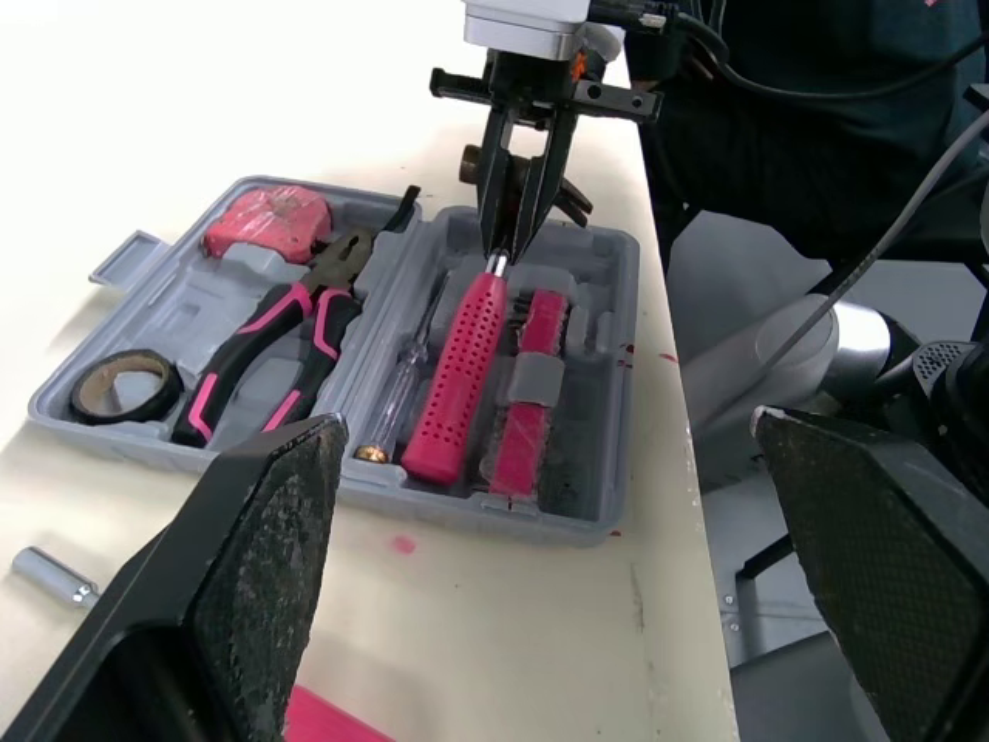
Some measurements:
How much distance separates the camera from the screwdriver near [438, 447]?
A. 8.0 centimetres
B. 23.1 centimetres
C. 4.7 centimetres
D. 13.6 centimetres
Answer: B
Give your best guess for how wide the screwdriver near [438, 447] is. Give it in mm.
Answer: 21 millimetres.
